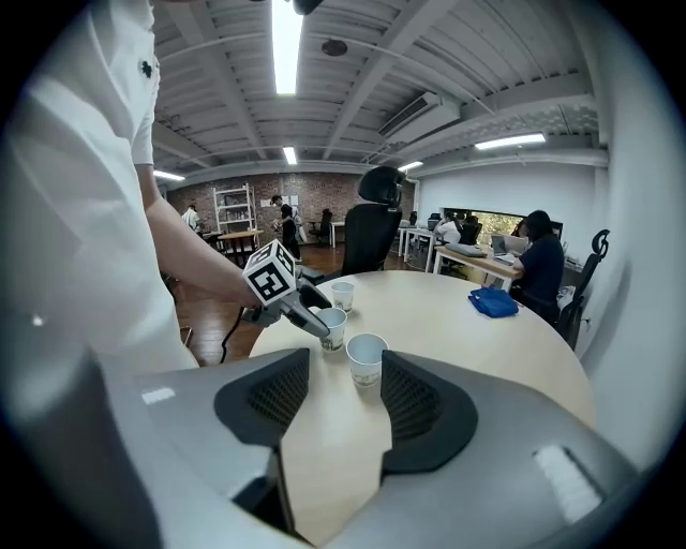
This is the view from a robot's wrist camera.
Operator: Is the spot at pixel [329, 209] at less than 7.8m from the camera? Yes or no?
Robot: yes
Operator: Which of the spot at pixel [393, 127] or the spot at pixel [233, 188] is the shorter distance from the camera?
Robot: spot at pixel [393, 127]
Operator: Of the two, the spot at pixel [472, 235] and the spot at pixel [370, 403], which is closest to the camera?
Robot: spot at pixel [370, 403]
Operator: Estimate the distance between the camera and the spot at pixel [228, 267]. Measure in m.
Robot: 0.25
